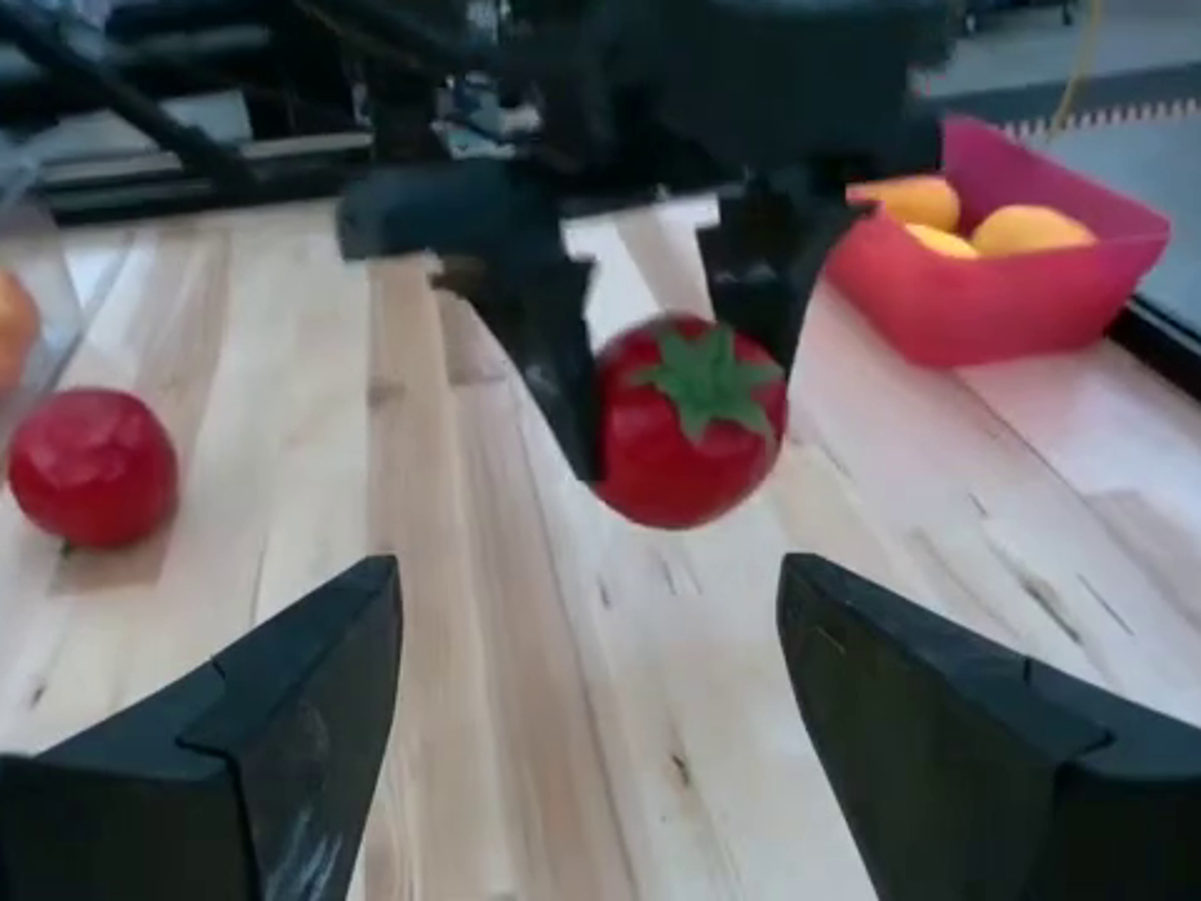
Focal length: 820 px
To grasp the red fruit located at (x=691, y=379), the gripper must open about fifty-four millimetres.
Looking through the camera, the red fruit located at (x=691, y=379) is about two hundred thirty-seven millimetres away.
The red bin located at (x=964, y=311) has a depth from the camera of four hundred two millimetres.
